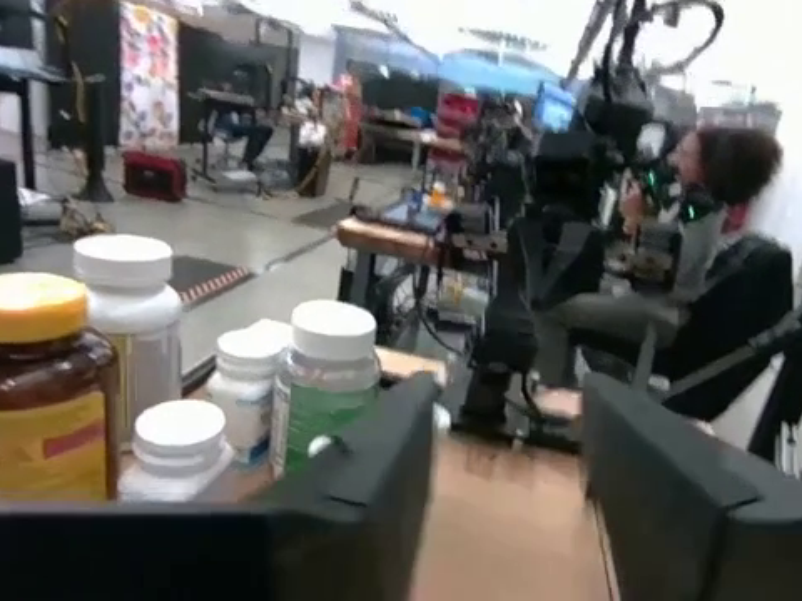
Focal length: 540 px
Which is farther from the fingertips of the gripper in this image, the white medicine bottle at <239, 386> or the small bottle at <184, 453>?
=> The white medicine bottle.
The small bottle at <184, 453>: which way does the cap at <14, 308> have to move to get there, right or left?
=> Right.
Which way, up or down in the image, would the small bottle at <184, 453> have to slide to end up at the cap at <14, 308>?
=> Up.
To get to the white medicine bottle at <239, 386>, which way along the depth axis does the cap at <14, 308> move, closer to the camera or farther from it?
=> Farther.
